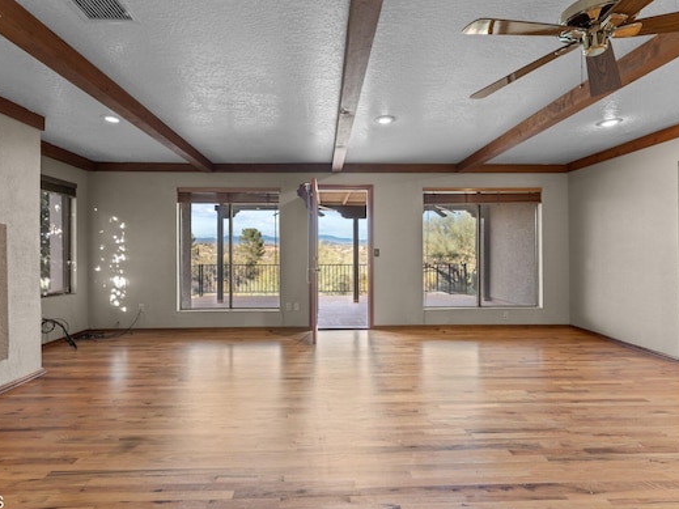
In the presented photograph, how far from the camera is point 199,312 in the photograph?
5.78 metres

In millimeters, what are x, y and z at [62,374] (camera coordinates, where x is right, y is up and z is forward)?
(-2639, -1142, 3750)

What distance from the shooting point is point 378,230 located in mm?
5901

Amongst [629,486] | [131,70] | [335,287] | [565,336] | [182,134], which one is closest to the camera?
[629,486]

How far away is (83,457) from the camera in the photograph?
228cm

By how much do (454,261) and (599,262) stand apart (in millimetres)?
1925

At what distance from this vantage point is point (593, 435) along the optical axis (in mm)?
2620

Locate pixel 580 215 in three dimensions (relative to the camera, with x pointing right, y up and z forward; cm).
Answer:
(344, 57, 583)

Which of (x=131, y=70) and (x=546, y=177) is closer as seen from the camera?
(x=131, y=70)

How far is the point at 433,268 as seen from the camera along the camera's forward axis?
637cm

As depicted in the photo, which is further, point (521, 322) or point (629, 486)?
point (521, 322)

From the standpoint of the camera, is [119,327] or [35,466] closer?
[35,466]

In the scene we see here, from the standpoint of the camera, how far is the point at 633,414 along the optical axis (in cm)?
294

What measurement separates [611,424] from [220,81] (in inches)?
143

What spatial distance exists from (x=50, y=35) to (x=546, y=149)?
5172 millimetres

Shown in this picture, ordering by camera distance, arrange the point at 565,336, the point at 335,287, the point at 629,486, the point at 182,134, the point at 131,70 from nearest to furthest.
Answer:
the point at 629,486 < the point at 131,70 < the point at 182,134 < the point at 565,336 < the point at 335,287

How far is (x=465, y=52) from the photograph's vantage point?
2.54 m

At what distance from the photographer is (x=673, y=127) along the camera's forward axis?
4.26 meters

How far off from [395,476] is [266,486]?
0.68 m

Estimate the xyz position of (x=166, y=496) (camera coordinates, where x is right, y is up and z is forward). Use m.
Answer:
(-0.85, -1.19, 1.96)

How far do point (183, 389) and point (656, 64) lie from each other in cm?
416

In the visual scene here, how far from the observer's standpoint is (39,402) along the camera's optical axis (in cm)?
307

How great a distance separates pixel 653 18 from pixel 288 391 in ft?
10.5
